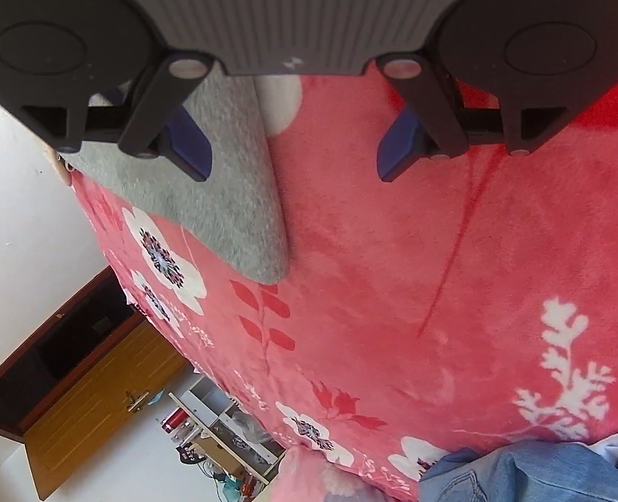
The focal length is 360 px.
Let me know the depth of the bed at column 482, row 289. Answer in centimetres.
18.5
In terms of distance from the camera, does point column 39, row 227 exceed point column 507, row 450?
Yep
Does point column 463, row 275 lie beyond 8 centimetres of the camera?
Yep
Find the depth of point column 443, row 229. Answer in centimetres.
18.0
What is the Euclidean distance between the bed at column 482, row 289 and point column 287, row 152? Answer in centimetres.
14.3
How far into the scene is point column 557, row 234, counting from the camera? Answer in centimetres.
13.1
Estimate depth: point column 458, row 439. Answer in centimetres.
32.4
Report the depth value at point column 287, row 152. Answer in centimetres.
22.2
